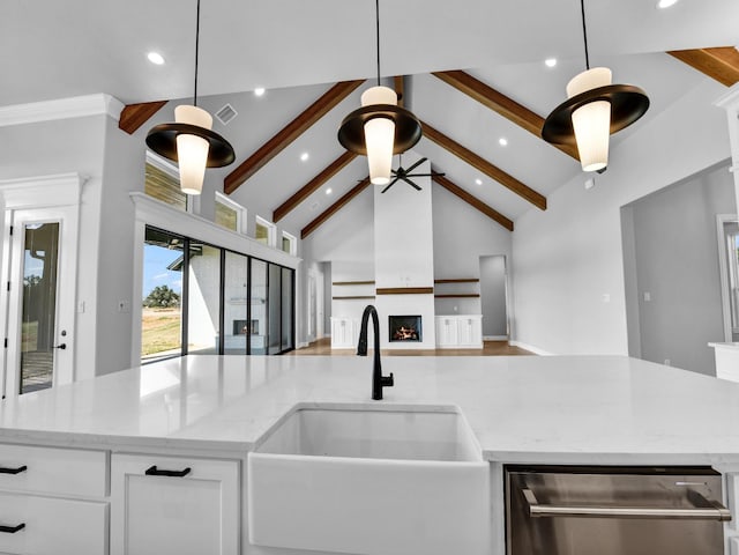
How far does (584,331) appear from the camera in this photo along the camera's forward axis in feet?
17.1

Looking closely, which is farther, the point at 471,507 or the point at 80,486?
the point at 80,486

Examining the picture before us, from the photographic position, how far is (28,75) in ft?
9.40

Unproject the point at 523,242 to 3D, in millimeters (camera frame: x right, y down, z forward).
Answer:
(3384, -773, 8047)

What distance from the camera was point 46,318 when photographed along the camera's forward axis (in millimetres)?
3088

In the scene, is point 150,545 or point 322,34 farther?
point 322,34

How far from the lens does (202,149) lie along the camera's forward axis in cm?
144

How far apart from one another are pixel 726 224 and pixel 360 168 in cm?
614

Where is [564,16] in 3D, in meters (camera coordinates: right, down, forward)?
(1.19, -1.59, 2.23)

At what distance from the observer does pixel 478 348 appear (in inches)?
314

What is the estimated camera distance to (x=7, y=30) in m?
2.50

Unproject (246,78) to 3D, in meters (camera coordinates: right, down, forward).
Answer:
(-0.95, -1.54, 2.84)

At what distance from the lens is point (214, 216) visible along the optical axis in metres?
5.20

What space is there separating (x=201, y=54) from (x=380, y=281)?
5.88 metres

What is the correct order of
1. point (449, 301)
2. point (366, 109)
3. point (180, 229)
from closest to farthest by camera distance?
point (366, 109) < point (180, 229) < point (449, 301)

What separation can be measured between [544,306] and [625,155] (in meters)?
3.26

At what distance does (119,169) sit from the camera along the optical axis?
3.30 meters

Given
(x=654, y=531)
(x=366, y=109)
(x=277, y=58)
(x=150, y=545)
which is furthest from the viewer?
(x=277, y=58)

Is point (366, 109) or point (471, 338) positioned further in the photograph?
point (471, 338)

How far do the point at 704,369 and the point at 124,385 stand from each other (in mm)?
5761

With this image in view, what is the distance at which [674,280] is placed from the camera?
4.36 metres

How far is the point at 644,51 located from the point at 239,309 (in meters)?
5.58

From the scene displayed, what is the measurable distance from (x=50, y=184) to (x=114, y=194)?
483 mm
